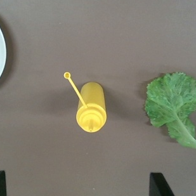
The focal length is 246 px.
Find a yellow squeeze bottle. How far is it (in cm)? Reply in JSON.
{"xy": [91, 110], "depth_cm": 37.6}
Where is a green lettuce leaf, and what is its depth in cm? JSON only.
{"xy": [174, 103], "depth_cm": 50.0}
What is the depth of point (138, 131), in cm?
54.3
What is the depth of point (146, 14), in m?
0.473
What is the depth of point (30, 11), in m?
0.478
